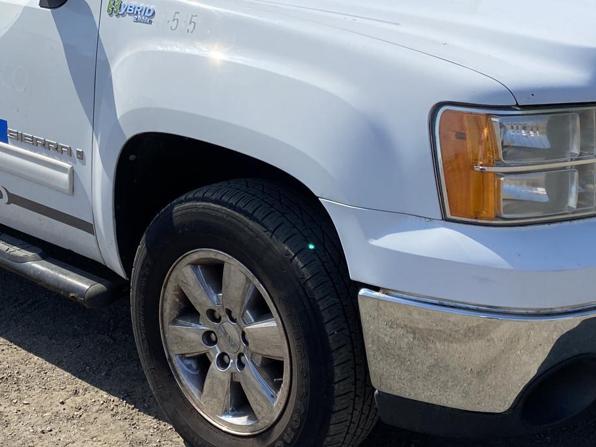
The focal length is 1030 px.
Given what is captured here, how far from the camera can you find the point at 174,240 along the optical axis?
9.91ft

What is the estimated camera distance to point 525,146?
2444 mm

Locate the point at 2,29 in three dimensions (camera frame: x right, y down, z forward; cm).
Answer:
(-101, -66, 345)

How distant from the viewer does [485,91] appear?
240 centimetres

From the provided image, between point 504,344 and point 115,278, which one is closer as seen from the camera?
point 504,344

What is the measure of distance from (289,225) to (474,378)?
611 millimetres

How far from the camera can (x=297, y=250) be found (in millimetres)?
2687

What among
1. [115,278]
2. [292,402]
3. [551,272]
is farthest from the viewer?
[115,278]

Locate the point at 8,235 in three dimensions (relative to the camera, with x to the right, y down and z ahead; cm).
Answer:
(-110, 4, 387)

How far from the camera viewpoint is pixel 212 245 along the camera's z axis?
291 cm

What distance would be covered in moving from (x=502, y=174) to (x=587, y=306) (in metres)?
0.37

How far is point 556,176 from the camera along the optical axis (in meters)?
2.48

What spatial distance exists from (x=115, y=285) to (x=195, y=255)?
55 cm

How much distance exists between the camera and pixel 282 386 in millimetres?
2893

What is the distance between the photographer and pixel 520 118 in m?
2.43

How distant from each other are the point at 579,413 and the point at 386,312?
561 mm

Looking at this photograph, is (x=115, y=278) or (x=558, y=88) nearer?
(x=558, y=88)

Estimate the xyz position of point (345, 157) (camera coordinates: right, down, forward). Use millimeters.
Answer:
(117, -165, 2546)

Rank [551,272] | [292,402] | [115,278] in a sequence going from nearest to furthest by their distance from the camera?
1. [551,272]
2. [292,402]
3. [115,278]

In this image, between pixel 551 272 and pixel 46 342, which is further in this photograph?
pixel 46 342

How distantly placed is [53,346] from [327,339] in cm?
176

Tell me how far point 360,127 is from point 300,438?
2.95 ft

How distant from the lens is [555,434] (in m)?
3.50
